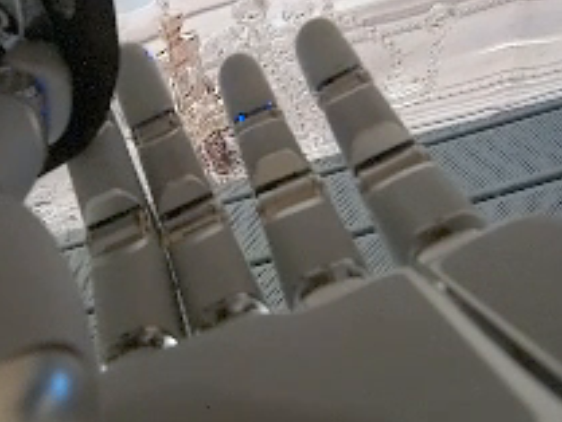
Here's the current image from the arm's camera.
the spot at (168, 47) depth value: 15.1 in.
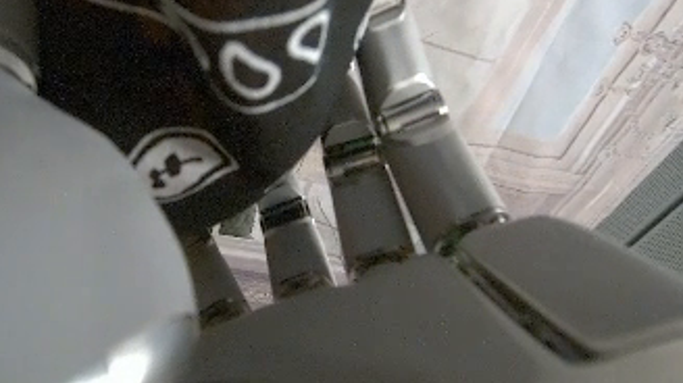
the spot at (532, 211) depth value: 27.0 in.
